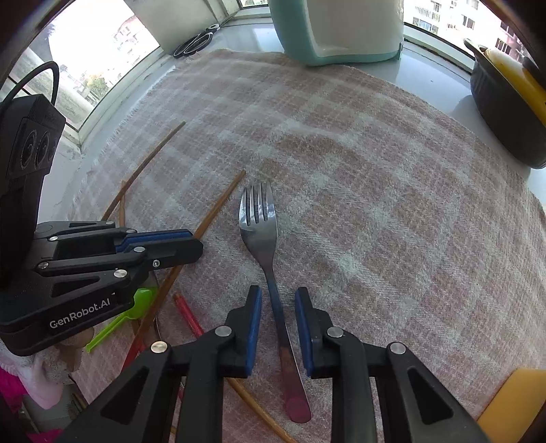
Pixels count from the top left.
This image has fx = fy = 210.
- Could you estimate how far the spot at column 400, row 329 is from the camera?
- 0.107 metres
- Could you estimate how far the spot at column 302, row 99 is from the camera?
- 0.164 metres
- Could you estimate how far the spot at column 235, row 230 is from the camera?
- 0.147 metres
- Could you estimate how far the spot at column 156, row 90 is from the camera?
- 0.244 metres
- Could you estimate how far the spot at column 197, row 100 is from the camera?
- 0.200 metres
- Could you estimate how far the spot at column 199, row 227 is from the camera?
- 0.154 metres
